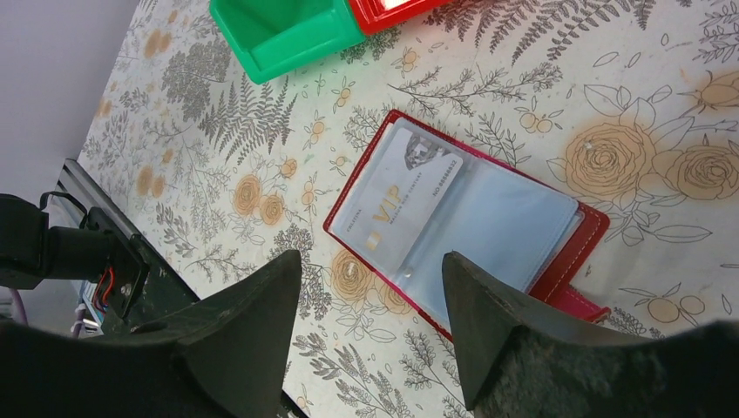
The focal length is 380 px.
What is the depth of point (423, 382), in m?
0.228
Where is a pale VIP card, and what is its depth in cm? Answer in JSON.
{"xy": [416, 167], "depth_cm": 24.4}
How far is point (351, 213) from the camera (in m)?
0.266
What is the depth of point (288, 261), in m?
0.129
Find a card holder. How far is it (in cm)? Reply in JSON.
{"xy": [435, 199], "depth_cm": 23.3}
